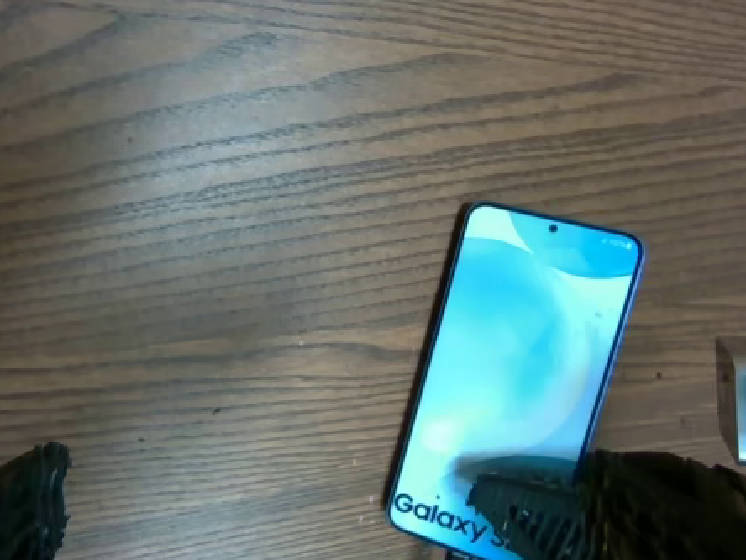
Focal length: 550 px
Would the hand remain short of the phone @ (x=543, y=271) following a 3 inches forward move along its axis?
(1) No (2) Yes
(2)

How far is the phone laterally from where the fingertips are?
(1) left by 3.8 inches (2) right by 3.8 inches
(2)

